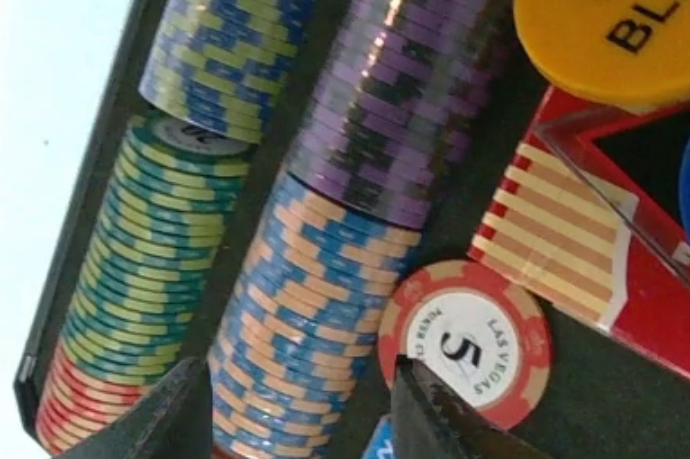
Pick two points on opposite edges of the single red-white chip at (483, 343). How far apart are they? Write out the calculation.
Physical span ~ 3.8 cm
Opposite edges: (388, 308), (550, 368)
Span in pixels = sqrt((550 - 388)**2 + (368 - 308)**2) = 173 px
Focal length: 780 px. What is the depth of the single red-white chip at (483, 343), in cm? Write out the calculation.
Distance = focal length * physical span / span in pixels = 780 * 3.8 / 173 = 17.1 cm
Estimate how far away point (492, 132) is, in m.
0.166
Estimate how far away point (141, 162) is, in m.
0.200
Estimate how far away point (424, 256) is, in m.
0.177
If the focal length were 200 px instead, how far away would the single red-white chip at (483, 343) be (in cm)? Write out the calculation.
Distance = focal length * physical span / span in pixels = 200 * 3.8 / 173 = 4.4 cm
